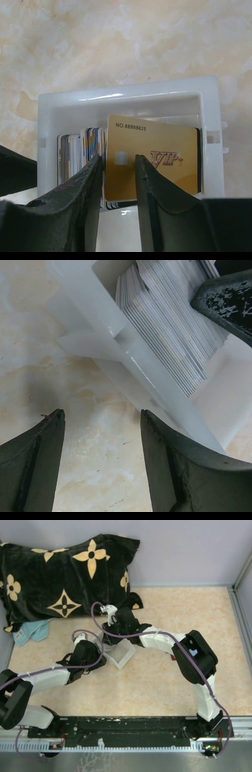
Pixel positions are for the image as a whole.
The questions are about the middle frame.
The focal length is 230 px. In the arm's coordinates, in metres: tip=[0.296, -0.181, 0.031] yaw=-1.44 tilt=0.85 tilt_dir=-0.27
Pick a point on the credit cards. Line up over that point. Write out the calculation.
Credit cards: pixel (175, 323)
Where the gripper would land: (92, 410)
Offset right in the image ≈ 0.008 m
Offset up in the image ≈ 0.051 m
Image right, in the arm's axes = (cos(yaw), sin(yaw)) = (cos(-1.44), sin(-1.44)) = (0.130, -0.991)
Image up, in the arm's axes = (-sin(yaw), cos(yaw)) = (0.991, 0.130)
Move = offset right × image right + offset up × image up = 0.008 × (0.130, -0.991) + 0.051 × (0.991, 0.130) = (0.052, -0.001) m
Goal = tip + move = (0.296, -0.181) + (0.052, -0.001) = (0.348, -0.182) m
Length of the move = √(0.052² + (-0.001)²) = 0.052 m
Lined up already (within 0.02 m)? 0.052 ≥ 0.02, so no
